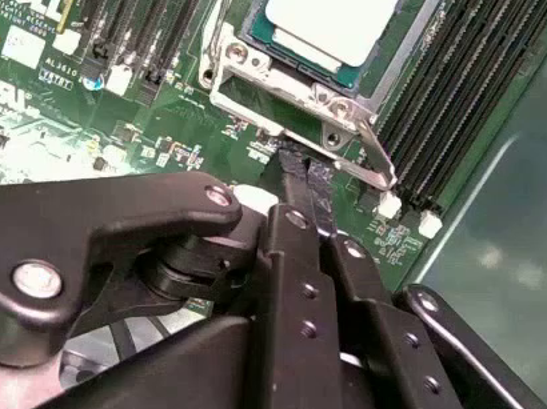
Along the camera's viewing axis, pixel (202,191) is 4.3 inches out.
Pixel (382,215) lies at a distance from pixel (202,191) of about 5.1 inches.
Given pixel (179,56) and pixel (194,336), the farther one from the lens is pixel (179,56).
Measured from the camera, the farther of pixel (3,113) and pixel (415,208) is pixel (415,208).
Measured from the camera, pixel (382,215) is 8.8 inches away.
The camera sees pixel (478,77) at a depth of 8.0 inches.
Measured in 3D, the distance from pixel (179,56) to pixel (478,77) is 4.4 inches.
